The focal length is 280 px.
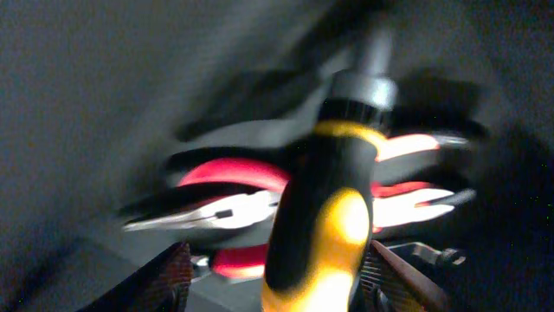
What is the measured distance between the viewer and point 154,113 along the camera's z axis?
0.115 meters

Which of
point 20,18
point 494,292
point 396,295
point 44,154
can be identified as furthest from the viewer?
point 494,292

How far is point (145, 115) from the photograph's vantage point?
11.5 cm

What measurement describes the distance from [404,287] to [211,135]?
9.1 cm

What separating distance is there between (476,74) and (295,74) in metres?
0.080

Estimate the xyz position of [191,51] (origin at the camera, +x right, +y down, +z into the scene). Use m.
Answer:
(-0.032, -0.039, 0.105)

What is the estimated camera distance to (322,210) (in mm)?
82

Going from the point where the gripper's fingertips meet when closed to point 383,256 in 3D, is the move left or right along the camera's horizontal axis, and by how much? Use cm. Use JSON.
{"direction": "right", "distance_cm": 3.1}

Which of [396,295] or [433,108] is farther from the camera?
[433,108]

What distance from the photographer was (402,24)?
10.9cm

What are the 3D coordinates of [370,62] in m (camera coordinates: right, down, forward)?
(0.038, -0.038, 0.115)

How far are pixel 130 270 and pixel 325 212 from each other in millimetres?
125

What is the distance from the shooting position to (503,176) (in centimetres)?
15.1

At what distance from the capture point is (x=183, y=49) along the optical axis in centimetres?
10.5

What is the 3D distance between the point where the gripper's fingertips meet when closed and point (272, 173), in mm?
33

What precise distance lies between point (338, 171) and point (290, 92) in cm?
4.6

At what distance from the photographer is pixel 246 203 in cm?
12.6

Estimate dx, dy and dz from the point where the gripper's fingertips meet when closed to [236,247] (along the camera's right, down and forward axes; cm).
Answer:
(-2.2, 1.6, 5.8)

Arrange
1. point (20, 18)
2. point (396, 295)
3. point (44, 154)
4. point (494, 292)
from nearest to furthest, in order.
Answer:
point (396, 295), point (20, 18), point (44, 154), point (494, 292)

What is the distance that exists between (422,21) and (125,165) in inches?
5.42

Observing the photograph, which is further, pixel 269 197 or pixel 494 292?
pixel 494 292

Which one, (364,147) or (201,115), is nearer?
(364,147)

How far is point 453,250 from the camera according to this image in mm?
164

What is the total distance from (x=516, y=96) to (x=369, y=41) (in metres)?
0.078

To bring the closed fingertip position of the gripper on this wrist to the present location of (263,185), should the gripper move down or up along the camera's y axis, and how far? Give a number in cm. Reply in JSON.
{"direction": "up", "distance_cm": 2.2}

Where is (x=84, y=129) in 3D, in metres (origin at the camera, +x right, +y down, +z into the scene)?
(-0.080, -0.011, 0.115)

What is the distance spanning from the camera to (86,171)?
0.123m
